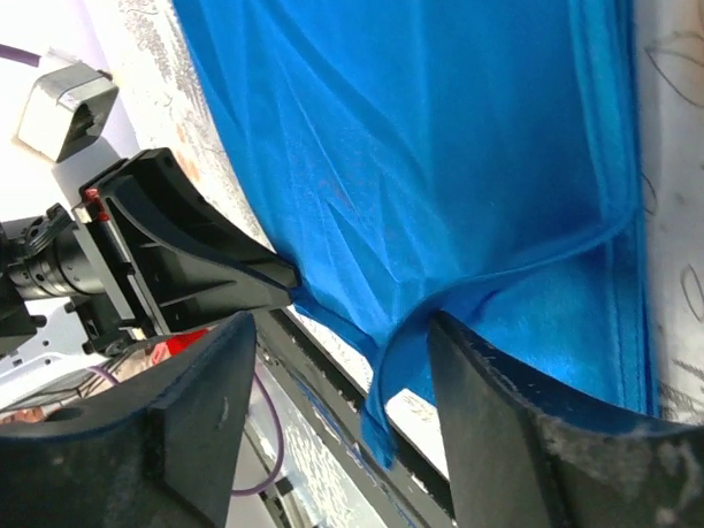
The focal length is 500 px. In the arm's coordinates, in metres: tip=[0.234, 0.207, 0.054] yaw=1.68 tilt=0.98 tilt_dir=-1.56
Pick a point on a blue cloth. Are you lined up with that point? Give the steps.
Blue cloth: at (422, 96)
Going straight down, the gripper lands at: (461, 254)
Offset right in the image ≈ -0.026 m
Offset up in the image ≈ 0.046 m
Image right, in the arm's axes = (cos(yaw), sin(yaw)) = (cos(1.68), sin(1.68)) = (-0.109, 0.994)
Image up, in the arm's axes = (-sin(yaw), cos(yaw)) = (-0.994, -0.109)
Move = offset right * image right + offset up * image up = -0.026 * (-0.109, 0.994) + 0.046 * (-0.994, -0.109) = (-0.043, -0.031) m
Target = tip + move = (0.234, 0.207) + (-0.043, -0.031) = (0.191, 0.176) m
Distance to move = sqrt((-0.043)^2 + (-0.031)^2) = 0.053 m
Lined up (within 0.02 m)? 0.053 >= 0.02, so no
